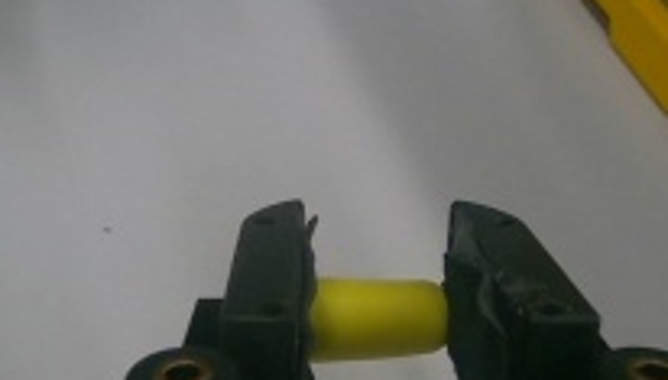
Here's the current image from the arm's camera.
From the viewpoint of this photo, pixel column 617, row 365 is 7.1 centimeters away.
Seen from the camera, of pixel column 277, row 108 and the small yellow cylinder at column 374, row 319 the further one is pixel column 277, row 108.
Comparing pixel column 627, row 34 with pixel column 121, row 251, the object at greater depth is pixel column 627, row 34.
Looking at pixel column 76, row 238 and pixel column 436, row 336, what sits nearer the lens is pixel column 436, row 336.
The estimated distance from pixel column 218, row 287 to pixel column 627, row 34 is 23.1 centimeters.
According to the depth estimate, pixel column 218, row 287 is 20.4 centimeters from the camera.
